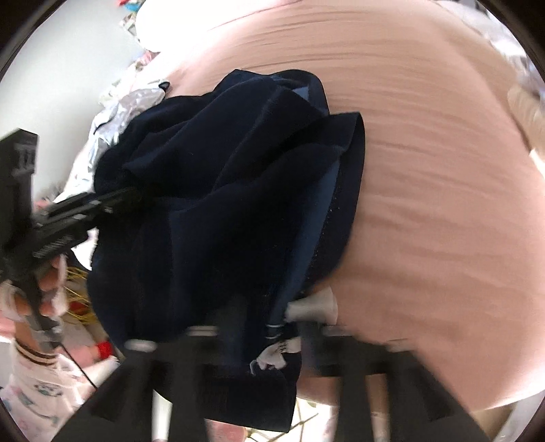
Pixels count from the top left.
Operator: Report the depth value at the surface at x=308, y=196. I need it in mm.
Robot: 126mm
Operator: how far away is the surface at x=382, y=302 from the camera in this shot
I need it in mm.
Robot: 126mm
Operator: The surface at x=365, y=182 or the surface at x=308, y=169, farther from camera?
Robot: the surface at x=365, y=182
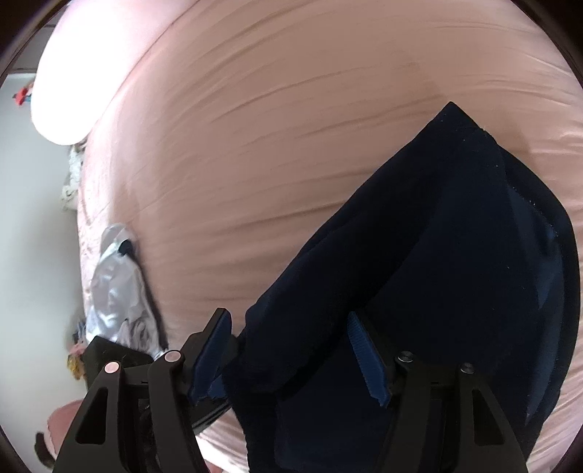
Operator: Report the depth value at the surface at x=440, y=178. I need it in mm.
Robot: 112mm
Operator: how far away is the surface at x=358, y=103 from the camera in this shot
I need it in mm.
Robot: 153mm
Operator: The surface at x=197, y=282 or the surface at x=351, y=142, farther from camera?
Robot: the surface at x=197, y=282
